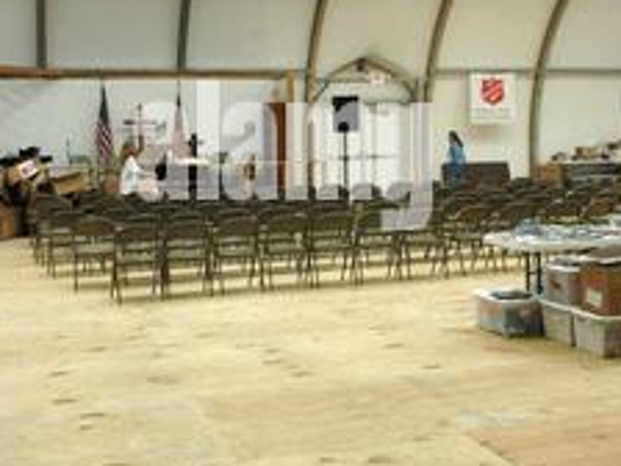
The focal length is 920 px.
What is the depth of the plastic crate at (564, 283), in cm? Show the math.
Edge pixels: (561, 261), (561, 304)
Actual size ≈ 30.5 cm
Size in pixels = 304 − 261 = 43 px
Depth = focal length × actual size ÷ size in pixels = 920 × 30.5 ÷ 43 = 652.6 cm
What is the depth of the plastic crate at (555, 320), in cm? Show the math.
Edge pixels: (558, 302), (558, 343)
Actual size ≈ 28.5 cm
Size in pixels = 343 − 302 = 41 px
Depth = focal length × actual size ÷ size in pixels = 920 × 28.5 ÷ 41 = 639.5 cm
